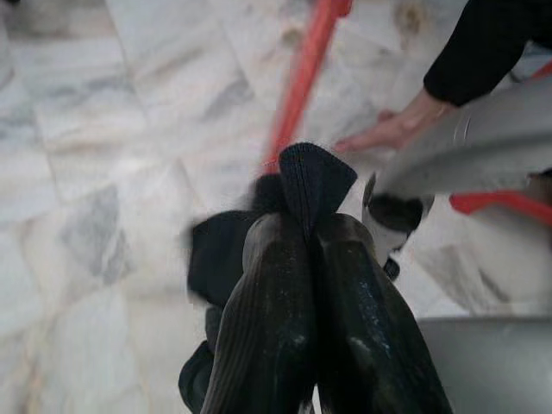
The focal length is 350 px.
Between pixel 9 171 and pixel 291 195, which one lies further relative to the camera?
pixel 9 171

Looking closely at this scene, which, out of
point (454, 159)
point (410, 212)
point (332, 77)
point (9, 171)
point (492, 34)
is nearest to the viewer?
point (454, 159)

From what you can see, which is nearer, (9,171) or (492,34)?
(492,34)

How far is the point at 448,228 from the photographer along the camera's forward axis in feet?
3.05

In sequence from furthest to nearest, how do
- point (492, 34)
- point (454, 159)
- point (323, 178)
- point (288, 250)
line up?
1. point (492, 34)
2. point (454, 159)
3. point (323, 178)
4. point (288, 250)

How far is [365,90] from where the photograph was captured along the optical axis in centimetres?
107.1

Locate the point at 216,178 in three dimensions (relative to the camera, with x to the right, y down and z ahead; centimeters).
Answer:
(-16.5, -7.1, 92.0)

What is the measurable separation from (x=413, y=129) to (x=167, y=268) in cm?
66.3

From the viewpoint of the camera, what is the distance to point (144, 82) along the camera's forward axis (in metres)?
1.02

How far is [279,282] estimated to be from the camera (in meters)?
0.06

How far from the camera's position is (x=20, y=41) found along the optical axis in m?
1.06

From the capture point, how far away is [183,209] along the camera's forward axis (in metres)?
0.88

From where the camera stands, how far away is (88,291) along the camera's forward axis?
2.627ft

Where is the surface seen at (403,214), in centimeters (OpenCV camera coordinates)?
(18.5, 1.4, 51.2)

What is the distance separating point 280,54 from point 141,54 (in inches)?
16.88

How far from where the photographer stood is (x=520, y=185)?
13.56 inches

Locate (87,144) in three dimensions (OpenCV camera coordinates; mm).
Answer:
(-521, -164, 941)

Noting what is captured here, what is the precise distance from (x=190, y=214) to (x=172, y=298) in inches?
8.31

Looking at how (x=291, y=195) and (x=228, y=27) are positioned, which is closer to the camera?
(x=291, y=195)

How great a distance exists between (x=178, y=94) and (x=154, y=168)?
24.8cm

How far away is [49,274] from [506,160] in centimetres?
92.4

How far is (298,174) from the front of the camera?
0.09 metres

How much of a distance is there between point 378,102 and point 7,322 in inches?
44.01
